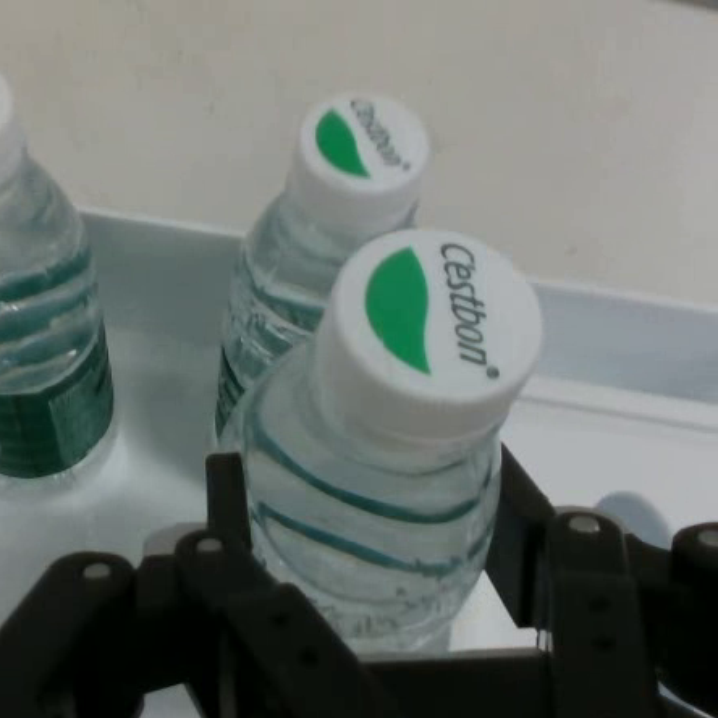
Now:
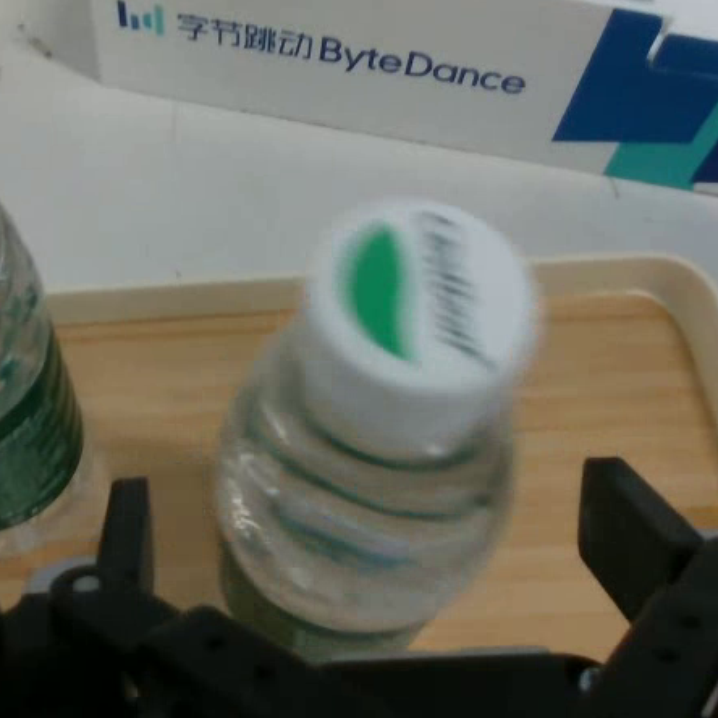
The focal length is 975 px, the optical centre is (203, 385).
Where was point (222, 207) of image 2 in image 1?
out of view
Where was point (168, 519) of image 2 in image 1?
out of view
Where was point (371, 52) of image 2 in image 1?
out of view
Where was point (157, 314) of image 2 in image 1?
out of view
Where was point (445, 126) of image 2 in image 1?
out of view
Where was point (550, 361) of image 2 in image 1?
out of view
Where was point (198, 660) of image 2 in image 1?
on the gripper
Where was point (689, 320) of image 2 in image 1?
out of view
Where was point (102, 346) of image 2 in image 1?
out of view
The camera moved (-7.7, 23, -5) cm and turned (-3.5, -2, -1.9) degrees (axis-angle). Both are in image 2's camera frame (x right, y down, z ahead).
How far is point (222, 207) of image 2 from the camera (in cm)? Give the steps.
Same point in image 1: out of view, so can't triangulate
Estimated depth ≈ 37.4 cm
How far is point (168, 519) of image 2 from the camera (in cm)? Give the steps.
Same point in image 1: out of view, so can't triangulate
Estimated depth ≈ 31.6 cm
